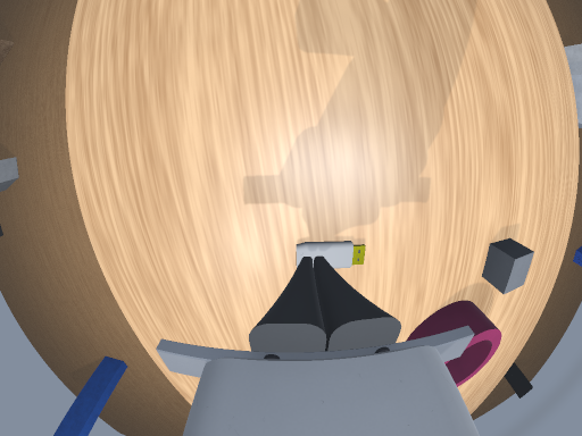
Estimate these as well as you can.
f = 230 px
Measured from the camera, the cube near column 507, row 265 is 5.0 inches away.
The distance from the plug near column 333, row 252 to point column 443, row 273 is 4.2 inches.
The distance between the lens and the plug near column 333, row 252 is 5.7 inches.
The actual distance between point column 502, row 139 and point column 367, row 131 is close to 5.3 inches.
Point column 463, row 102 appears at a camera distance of 4.7 inches.
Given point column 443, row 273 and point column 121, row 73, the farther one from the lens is point column 443, row 273.
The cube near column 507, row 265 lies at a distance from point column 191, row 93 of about 10.9 inches.
